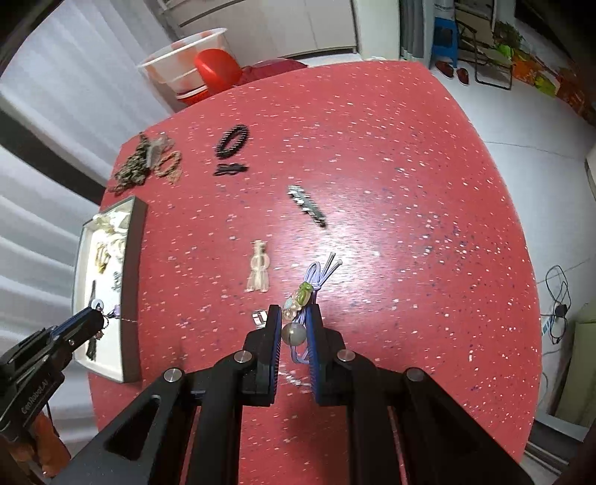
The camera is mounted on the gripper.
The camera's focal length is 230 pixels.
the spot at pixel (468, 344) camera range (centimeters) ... 17
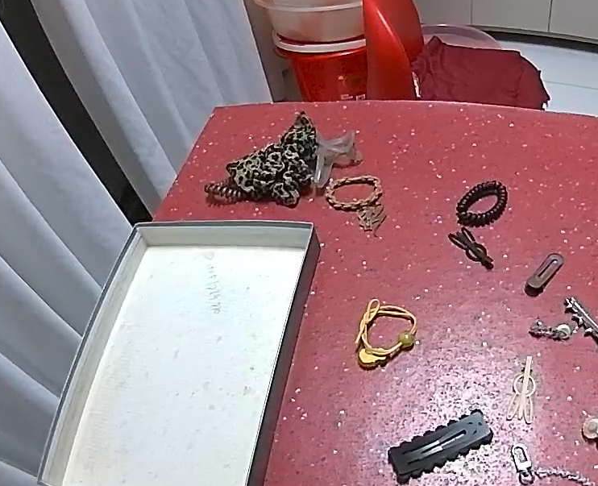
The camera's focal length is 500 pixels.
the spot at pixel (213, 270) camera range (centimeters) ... 50
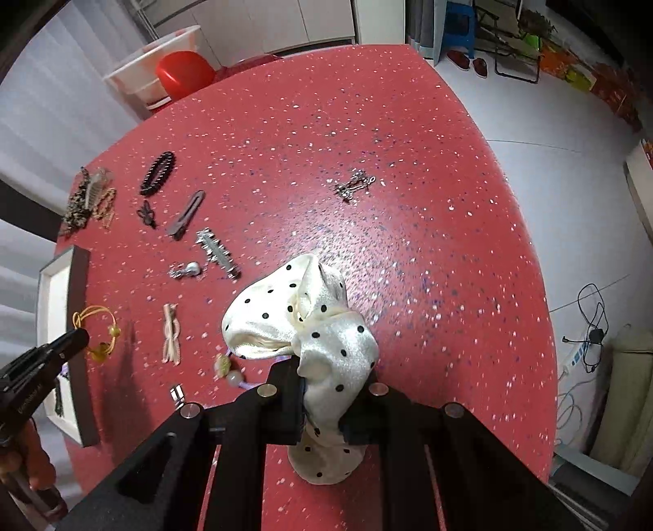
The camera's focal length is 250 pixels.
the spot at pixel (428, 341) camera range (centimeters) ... 17
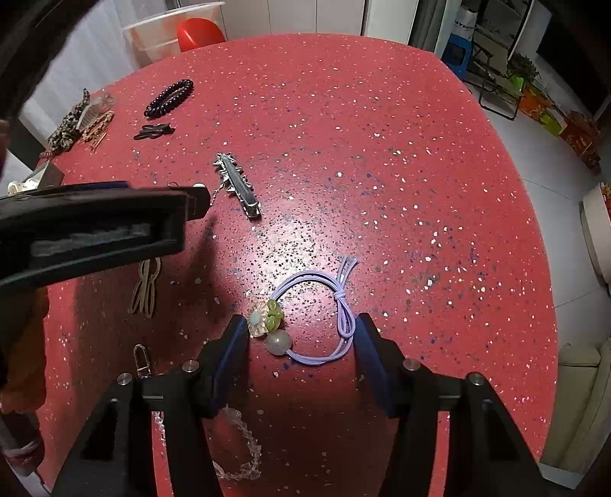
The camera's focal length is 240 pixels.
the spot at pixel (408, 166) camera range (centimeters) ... 16
